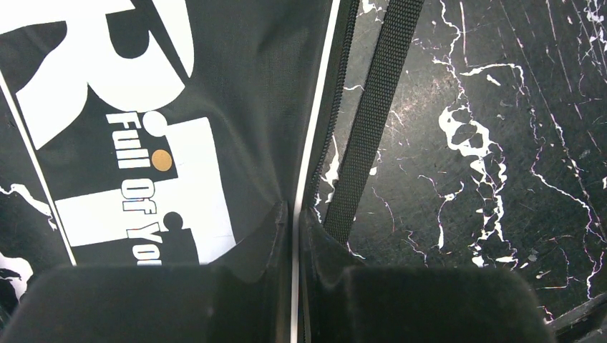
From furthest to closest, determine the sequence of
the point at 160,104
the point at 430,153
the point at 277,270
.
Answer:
the point at 430,153, the point at 160,104, the point at 277,270

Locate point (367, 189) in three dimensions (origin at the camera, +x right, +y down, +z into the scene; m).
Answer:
(0.046, 0.010, 0.205)

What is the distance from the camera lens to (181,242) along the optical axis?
0.666 ft

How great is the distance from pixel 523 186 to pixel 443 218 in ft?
0.19

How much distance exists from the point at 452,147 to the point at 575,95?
3.24 inches

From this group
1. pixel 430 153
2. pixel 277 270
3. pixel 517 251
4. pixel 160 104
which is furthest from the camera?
pixel 517 251

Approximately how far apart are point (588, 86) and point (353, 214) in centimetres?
16.6

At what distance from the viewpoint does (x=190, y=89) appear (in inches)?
6.92

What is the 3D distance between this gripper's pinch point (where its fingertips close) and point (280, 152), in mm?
44

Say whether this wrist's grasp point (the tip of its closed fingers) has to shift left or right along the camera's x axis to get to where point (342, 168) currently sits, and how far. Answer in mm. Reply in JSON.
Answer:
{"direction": "right", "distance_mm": 31}

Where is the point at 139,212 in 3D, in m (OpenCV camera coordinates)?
(-0.101, 0.024, 0.197)

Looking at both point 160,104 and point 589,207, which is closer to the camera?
point 160,104

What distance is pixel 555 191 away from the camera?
0.21m

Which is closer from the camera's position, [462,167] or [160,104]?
[160,104]

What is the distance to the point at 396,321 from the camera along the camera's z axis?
0.03 meters

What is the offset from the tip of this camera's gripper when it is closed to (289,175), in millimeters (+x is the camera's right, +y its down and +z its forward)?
(-3, -17, 32)

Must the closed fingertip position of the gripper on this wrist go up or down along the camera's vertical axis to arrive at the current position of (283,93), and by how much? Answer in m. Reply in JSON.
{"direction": "up", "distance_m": 0.063}

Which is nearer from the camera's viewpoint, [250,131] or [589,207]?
[250,131]

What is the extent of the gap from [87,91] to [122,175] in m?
0.05

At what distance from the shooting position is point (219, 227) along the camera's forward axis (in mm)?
200

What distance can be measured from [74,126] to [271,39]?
127 mm

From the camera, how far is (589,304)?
0.24 meters

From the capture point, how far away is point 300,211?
130mm

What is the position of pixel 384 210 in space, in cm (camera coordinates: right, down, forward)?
(5.9, 2.4, 21.0)

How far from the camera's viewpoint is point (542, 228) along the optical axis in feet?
0.72

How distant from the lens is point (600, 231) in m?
0.22

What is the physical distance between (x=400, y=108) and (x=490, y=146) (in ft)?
0.22
